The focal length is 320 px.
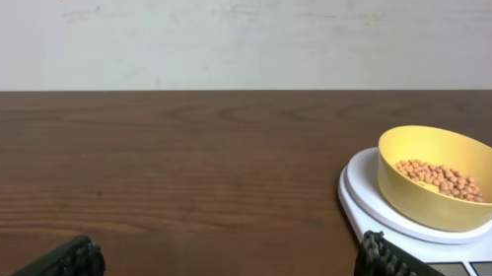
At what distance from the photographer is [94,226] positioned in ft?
0.999

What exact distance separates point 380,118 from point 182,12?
1.239ft

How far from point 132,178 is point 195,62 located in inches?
11.16

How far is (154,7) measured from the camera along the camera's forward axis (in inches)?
20.65

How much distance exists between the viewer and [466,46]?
64.6 centimetres

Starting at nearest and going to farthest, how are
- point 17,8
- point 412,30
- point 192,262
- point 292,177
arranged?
point 192,262
point 292,177
point 17,8
point 412,30

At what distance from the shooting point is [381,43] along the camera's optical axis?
0.617 metres

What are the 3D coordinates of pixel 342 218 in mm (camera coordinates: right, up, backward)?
(100, -85, -340)

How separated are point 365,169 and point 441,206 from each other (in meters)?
0.094

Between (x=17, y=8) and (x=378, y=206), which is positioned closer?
(x=378, y=206)

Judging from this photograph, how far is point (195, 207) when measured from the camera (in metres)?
0.338

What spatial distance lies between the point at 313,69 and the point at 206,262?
448mm

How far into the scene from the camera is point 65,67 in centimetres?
55.0

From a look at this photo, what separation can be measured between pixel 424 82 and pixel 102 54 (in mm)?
632

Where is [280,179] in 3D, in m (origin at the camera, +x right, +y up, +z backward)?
(0.041, -0.051, -0.389)

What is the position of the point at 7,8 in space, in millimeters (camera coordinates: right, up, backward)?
(-380, 206, -491)

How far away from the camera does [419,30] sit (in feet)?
2.017

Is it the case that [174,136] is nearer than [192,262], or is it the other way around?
[192,262]

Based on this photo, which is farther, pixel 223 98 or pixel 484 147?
pixel 223 98

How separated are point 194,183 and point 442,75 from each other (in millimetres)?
581

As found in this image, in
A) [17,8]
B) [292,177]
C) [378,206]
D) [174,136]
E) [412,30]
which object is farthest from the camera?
[412,30]

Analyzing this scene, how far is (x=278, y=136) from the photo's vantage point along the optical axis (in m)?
0.477

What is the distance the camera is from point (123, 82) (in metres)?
0.579
